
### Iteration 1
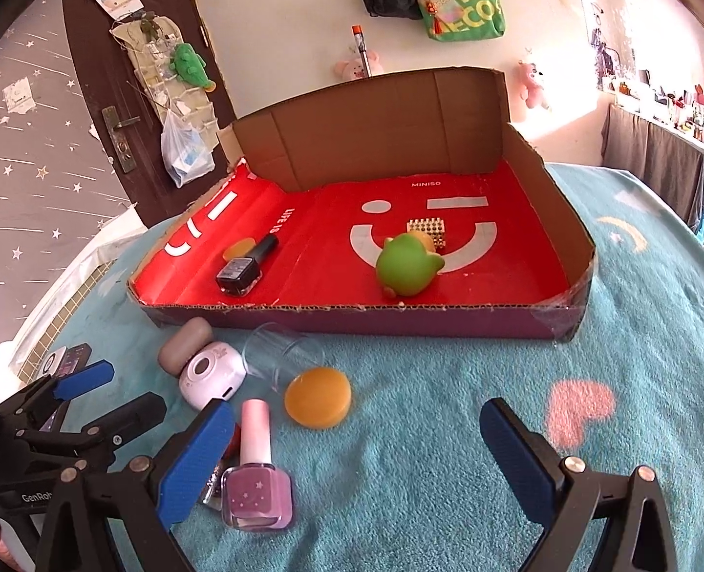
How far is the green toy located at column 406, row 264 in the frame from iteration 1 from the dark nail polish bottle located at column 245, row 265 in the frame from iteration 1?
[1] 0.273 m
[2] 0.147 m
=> 2
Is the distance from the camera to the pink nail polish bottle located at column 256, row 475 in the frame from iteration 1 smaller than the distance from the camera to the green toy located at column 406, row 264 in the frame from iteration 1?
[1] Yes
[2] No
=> 1

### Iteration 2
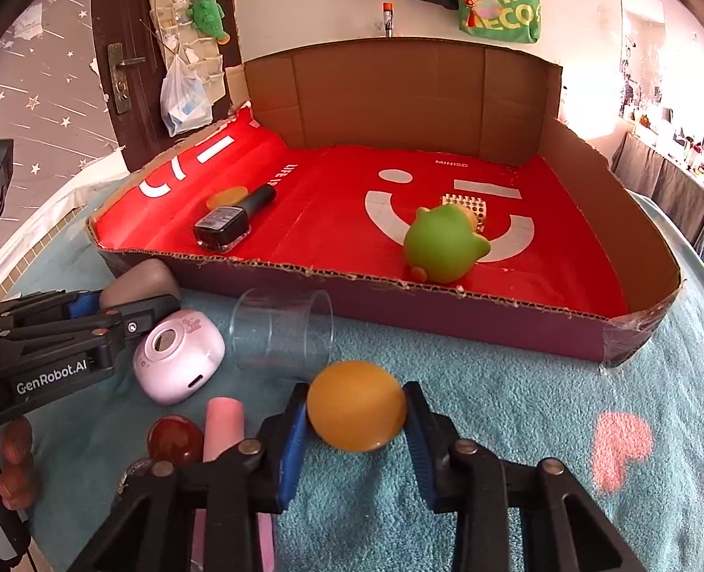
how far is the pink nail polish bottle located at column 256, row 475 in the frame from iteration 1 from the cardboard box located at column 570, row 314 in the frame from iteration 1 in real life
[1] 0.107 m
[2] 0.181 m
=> 2
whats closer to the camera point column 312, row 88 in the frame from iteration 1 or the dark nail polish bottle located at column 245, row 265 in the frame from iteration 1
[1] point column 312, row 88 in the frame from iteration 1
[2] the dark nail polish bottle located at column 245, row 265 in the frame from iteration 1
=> 2
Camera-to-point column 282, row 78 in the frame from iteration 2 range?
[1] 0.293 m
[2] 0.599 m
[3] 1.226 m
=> 1
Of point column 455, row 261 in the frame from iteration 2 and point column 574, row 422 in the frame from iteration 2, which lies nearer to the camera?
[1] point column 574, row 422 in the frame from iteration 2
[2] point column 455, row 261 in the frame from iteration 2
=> 1
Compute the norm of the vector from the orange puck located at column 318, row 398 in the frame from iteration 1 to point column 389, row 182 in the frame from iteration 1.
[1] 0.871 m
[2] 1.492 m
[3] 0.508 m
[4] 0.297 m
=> 4
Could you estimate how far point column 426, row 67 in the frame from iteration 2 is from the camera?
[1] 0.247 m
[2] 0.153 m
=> 1
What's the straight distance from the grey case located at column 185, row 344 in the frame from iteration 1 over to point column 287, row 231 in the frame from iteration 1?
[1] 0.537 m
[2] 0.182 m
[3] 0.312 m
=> 2
